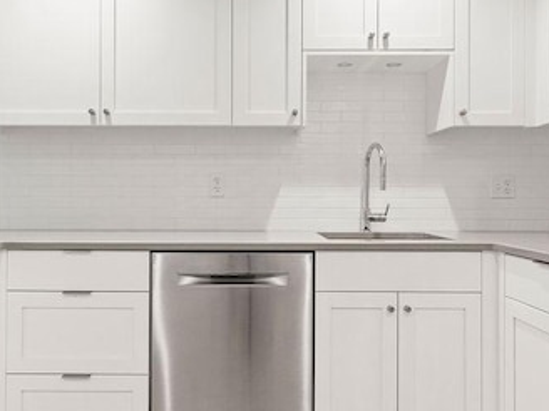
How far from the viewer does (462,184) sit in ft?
9.83

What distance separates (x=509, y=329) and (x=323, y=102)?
132 cm

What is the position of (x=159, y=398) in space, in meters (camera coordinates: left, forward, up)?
(0.43, 2.30, -0.72)

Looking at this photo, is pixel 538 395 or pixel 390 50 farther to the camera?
pixel 390 50

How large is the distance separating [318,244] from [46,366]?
1.11 meters

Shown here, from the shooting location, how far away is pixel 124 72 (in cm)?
263

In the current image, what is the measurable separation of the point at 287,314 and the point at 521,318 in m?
0.81

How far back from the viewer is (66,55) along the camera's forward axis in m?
2.62

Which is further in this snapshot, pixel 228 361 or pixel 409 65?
pixel 409 65

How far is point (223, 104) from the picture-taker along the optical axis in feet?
8.69

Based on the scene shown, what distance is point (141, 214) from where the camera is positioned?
2939 mm

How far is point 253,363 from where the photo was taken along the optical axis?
231cm

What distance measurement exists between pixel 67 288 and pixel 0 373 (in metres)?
0.40

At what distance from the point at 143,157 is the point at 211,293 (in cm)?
93

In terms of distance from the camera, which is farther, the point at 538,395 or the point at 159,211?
the point at 159,211

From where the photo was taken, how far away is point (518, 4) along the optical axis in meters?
2.69

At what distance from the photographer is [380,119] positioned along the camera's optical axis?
298 centimetres

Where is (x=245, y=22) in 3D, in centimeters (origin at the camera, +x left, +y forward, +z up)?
(13, 264, 78)

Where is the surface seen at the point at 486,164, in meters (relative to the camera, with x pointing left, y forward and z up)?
(-1.00, 3.00, 0.19)

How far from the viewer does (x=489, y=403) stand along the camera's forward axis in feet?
7.72

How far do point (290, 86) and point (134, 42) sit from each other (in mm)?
684
